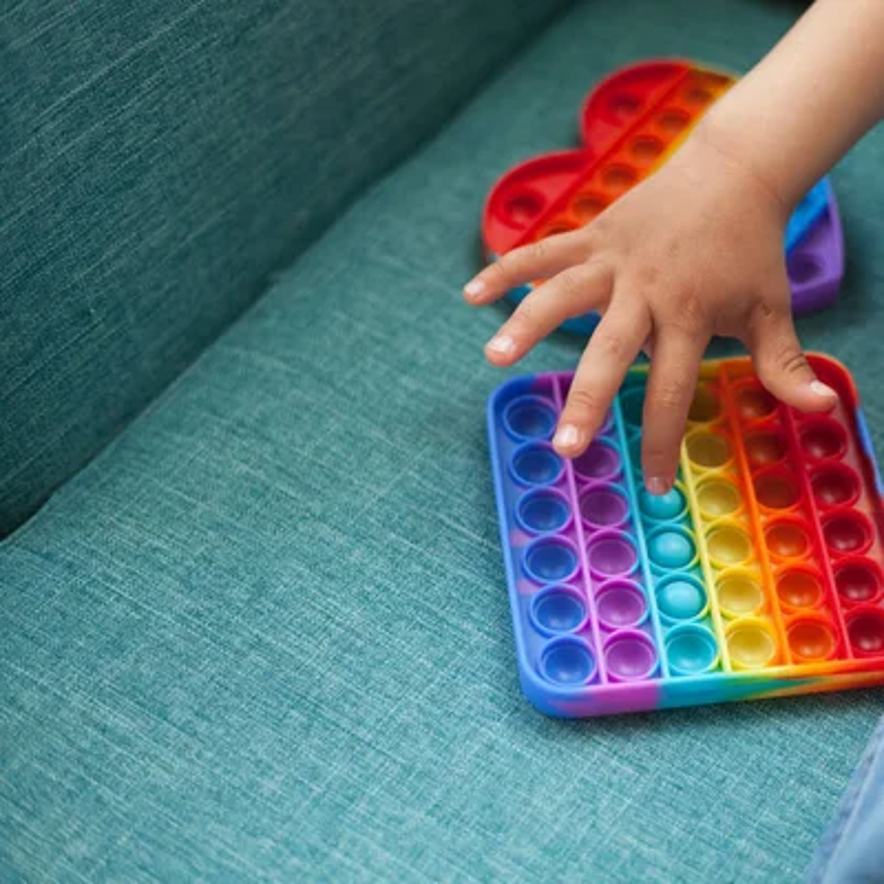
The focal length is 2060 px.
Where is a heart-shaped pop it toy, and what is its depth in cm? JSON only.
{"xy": [628, 158], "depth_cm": 71.1}
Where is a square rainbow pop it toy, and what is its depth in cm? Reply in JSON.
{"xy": [697, 549], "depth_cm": 62.5}
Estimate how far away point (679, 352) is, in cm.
62.4
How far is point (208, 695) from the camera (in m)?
0.590
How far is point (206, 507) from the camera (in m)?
0.625
